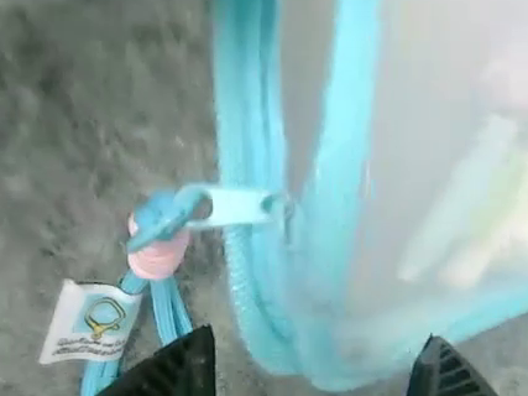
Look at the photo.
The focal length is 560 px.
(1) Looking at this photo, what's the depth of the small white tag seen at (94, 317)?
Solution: It's about 7.4 inches away.
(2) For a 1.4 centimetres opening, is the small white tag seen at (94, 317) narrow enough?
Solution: no
